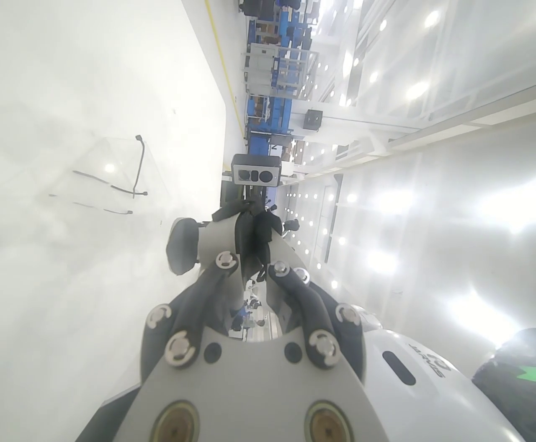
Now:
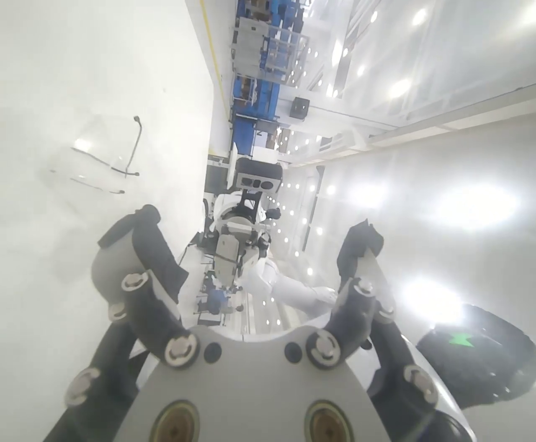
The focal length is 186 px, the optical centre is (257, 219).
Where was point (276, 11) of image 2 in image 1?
[285, 34]
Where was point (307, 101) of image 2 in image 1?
[320, 112]
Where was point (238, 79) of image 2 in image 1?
[251, 99]
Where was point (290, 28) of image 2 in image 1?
[299, 47]
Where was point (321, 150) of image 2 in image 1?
[338, 159]
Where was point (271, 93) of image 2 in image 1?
[284, 108]
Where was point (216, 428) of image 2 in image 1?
on the gripper
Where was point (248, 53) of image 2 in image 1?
[260, 74]
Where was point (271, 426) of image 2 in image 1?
on the gripper
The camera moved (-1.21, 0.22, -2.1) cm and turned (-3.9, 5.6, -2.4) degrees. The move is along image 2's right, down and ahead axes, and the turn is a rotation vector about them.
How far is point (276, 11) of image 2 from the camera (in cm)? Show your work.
Match in image 1: (285, 34)
Lens distortion: small
Without the rotation = (285, 34) rotated by (3.9, -5.6, 2.4) degrees = (276, 11)
Shift in x = 276 - 276 = 0 px, too small to triangulate
Estimated depth: about 416.3 cm
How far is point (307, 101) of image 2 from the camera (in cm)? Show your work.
Match in image 1: (320, 112)
Lens distortion: small
Without the rotation = (320, 112) rotated by (3.9, -5.6, 2.4) degrees = (307, 100)
Shift in y = 100 - 101 = -1 px, too small to triangulate
Estimated depth: about 445.4 cm
